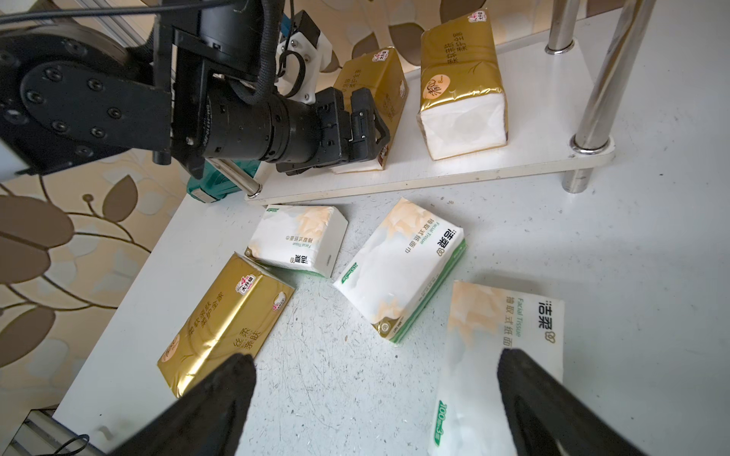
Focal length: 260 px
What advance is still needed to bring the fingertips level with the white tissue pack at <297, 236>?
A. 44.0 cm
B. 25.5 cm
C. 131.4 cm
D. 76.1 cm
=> B
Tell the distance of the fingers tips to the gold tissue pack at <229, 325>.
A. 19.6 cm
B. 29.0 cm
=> B
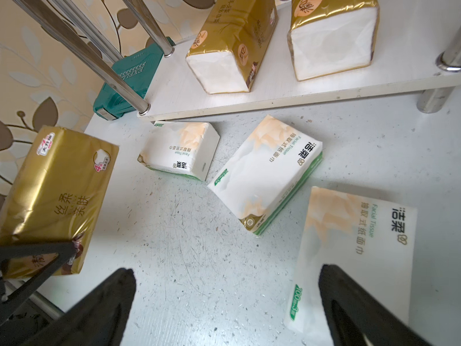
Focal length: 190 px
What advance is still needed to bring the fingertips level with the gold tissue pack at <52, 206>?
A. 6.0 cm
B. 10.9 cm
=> B
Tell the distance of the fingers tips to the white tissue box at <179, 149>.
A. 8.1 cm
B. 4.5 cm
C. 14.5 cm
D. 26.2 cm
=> D
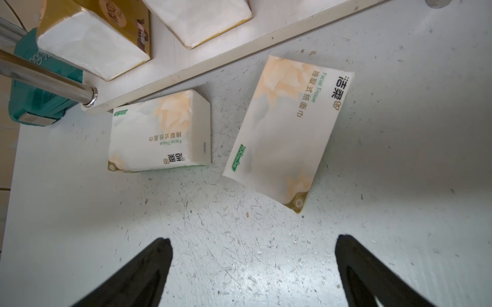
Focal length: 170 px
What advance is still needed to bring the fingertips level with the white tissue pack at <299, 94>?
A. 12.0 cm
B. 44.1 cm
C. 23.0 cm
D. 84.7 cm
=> A
